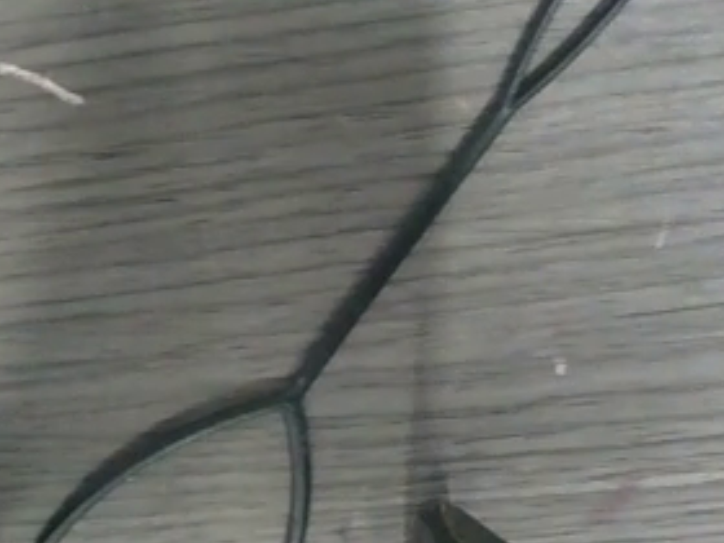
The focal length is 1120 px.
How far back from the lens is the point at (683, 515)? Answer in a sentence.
I'd estimate 15.3 cm.
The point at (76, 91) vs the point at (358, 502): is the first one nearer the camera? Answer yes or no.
yes
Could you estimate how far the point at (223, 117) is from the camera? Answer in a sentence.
I'd say 12.4 cm.
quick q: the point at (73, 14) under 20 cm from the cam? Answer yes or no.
yes
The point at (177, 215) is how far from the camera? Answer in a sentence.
The depth is 12.8 cm.
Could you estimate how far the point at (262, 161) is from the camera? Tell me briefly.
Estimated at 12.6 cm.
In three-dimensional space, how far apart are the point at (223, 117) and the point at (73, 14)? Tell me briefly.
roughly 1.9 cm
